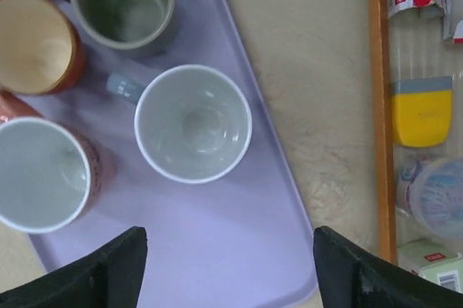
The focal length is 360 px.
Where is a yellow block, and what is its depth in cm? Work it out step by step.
Location: (422, 112)
Opposite edges: (422, 78), (422, 147)
Span in the image = 147 - 78 = 69 px
Actual span: about 5.3 cm
Depth = focal length * actual span / span in the image = 360 * 5.3 / 69 = 27.7 cm
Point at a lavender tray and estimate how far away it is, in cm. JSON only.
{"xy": [236, 245], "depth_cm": 31.2}
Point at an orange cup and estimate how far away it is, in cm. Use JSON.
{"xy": [24, 43], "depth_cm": 23.6}
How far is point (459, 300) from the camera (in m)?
0.07
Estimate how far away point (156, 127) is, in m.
0.24
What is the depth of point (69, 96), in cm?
29.0
